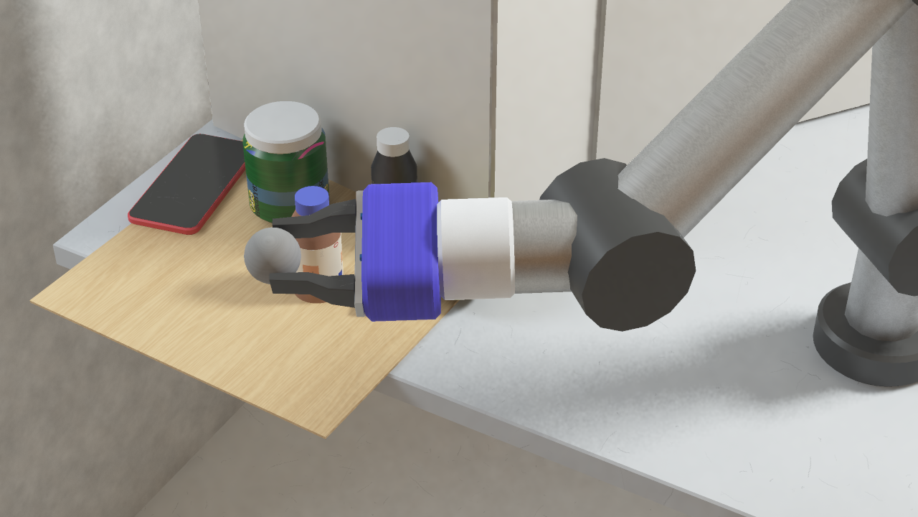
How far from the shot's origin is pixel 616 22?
141.0 centimetres

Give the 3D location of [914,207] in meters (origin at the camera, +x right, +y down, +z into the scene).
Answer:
(0.362, -0.041, 1.179)

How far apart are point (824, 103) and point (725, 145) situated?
2.044 feet

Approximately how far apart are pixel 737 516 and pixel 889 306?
0.23 m

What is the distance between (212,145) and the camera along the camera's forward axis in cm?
154.9

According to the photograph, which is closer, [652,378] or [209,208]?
[652,378]

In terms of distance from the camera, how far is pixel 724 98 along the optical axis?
1.02 m

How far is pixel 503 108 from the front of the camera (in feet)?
4.35

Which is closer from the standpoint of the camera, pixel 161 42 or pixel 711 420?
pixel 711 420

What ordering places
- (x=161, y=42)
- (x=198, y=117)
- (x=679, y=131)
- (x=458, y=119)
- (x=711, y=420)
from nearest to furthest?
1. (x=679, y=131)
2. (x=711, y=420)
3. (x=458, y=119)
4. (x=161, y=42)
5. (x=198, y=117)

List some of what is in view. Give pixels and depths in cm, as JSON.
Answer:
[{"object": "jar", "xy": [282, 156], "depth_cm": 140.0}]

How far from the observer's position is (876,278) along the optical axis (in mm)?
1237

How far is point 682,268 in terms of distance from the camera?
1009 mm

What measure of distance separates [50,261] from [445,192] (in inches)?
29.67

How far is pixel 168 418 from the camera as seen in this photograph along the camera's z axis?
2.33 m

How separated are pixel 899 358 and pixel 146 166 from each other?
1.17 meters

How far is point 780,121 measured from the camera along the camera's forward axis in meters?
1.02

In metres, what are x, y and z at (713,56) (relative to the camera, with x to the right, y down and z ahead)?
(0.255, -0.202, 1.486)
